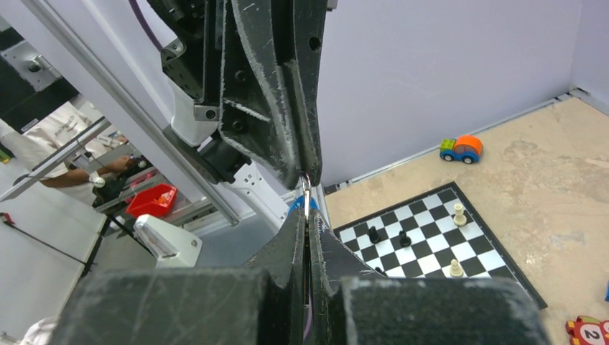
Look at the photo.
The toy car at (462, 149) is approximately 0.062 meters in width.
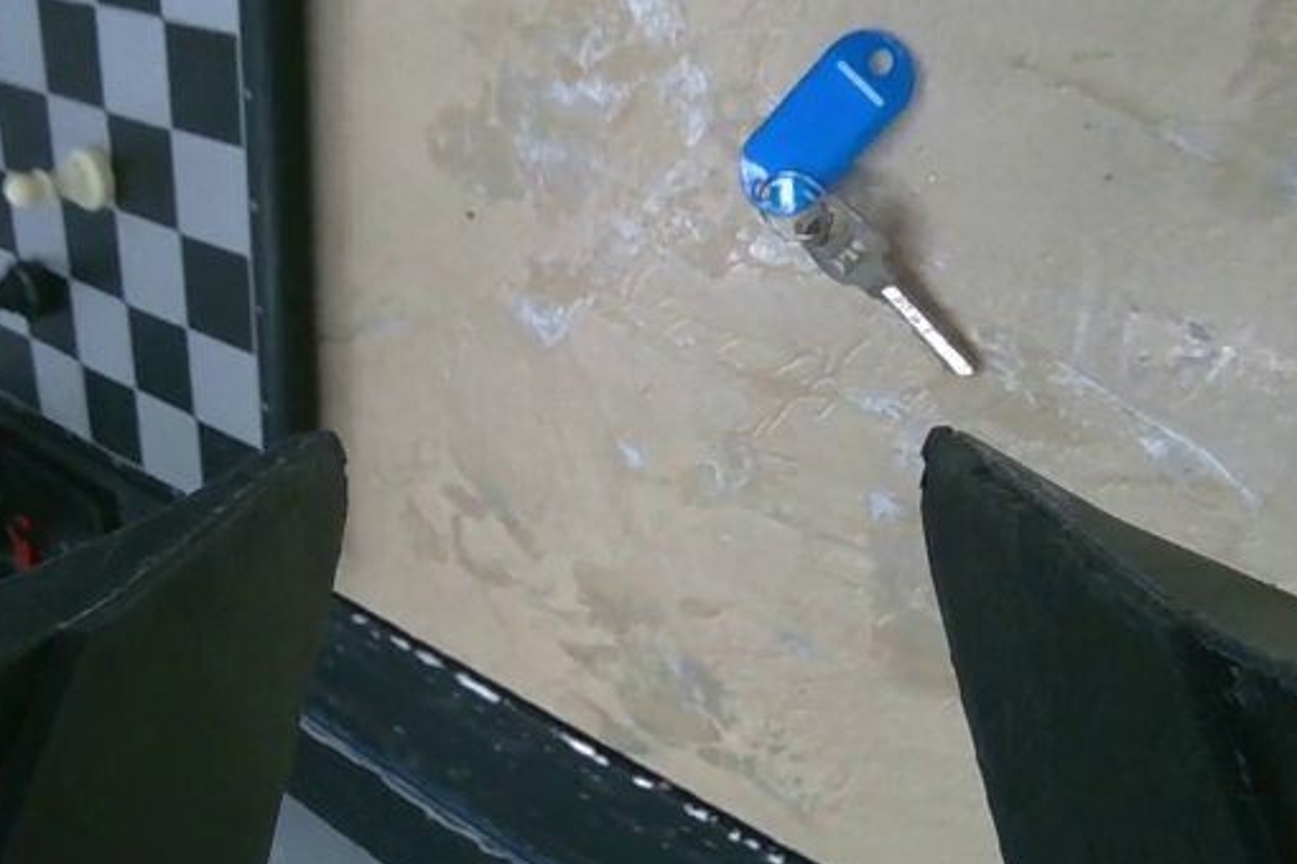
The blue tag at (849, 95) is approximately 0.022 meters in width.
